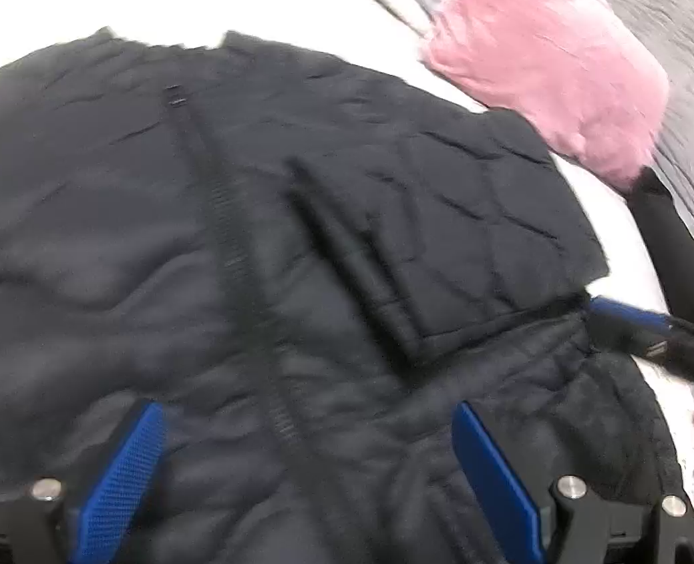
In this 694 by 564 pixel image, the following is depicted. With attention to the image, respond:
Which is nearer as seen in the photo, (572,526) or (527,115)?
(572,526)

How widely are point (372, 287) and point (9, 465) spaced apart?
183 mm

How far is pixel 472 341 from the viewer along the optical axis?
0.775ft

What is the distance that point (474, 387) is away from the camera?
22.0cm

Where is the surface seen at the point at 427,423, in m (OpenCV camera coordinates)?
(0.041, 0.069, 0.193)

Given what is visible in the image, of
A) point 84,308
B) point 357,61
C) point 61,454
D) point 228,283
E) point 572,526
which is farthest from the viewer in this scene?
point 357,61

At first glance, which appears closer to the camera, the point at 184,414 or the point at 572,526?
the point at 572,526

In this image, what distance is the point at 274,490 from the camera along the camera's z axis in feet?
0.47

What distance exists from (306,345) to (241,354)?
0.105 feet

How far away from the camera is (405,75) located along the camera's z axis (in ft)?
1.77

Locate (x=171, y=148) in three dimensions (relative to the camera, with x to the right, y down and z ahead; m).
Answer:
(-0.101, -0.080, 0.219)

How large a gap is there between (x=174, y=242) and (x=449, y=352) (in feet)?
0.51

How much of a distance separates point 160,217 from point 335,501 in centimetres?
15.3

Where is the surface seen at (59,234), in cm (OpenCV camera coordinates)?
(-12.3, -2.3, 14.6)

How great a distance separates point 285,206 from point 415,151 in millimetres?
110

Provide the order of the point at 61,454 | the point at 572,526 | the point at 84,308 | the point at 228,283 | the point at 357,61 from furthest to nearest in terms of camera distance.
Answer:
the point at 357,61 → the point at 228,283 → the point at 84,308 → the point at 61,454 → the point at 572,526

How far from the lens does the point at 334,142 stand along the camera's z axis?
0.28 meters

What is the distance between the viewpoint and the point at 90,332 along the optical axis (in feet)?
0.46

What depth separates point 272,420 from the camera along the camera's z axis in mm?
161

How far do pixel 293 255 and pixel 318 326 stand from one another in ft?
0.14

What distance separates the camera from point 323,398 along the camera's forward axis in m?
0.18

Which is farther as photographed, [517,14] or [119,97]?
[517,14]

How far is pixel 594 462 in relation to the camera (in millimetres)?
217
